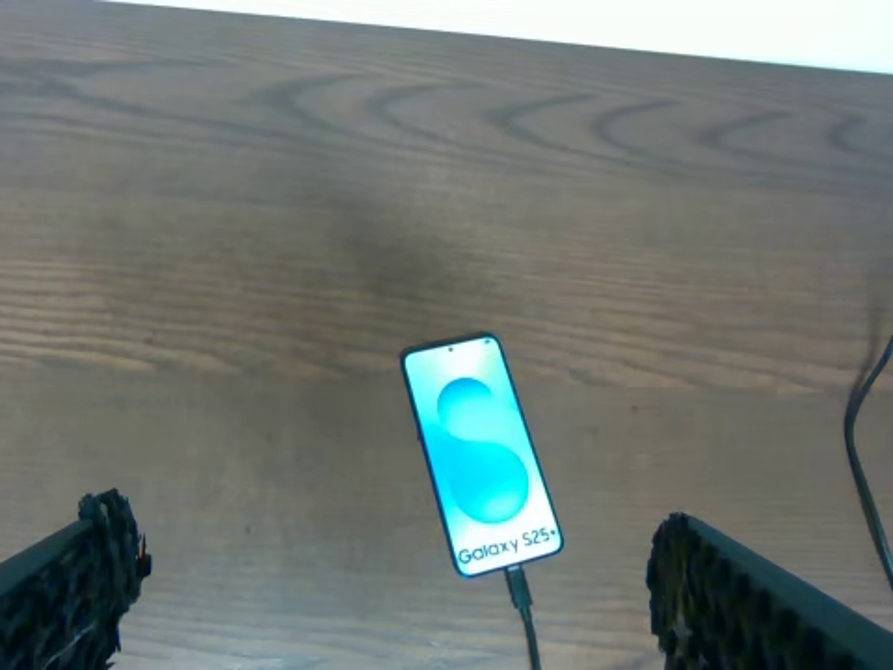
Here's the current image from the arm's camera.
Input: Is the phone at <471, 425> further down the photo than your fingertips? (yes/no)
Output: no
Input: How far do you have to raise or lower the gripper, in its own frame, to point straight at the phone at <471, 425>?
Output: down 17.3 cm
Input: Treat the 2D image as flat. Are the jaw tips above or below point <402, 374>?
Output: below
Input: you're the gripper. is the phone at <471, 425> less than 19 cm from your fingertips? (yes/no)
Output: no
